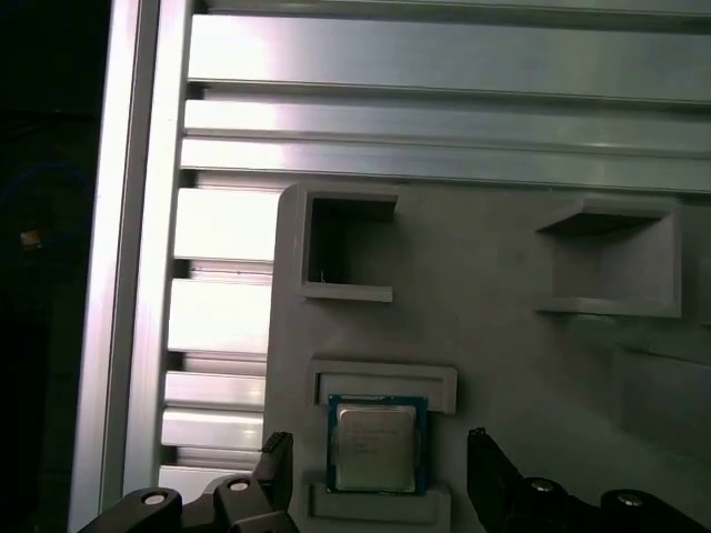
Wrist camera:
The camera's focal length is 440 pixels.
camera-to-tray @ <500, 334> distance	7.1 inches.
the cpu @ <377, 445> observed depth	6.5 inches.
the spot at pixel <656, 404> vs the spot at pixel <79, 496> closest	The spot at pixel <656, 404>.
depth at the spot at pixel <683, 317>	7.1 inches.
